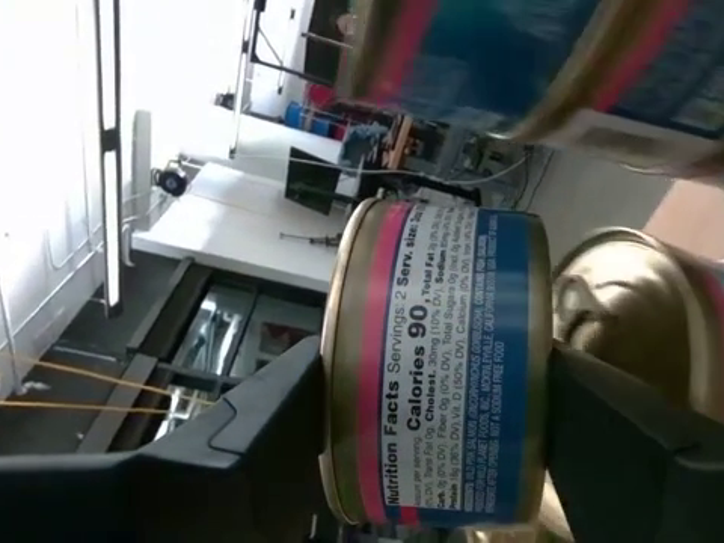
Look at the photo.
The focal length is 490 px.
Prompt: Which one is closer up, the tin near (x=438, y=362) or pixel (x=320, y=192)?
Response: The tin near (x=438, y=362).

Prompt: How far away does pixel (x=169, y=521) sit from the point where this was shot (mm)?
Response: Around 42 mm.

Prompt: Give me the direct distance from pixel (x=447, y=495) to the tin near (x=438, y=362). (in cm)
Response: The distance is about 2.7 cm.

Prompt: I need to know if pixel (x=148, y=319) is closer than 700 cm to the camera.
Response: yep

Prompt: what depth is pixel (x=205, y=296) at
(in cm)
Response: The camera is 455.3 cm from pixel (x=205, y=296).

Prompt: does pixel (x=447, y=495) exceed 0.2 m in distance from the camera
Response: nope

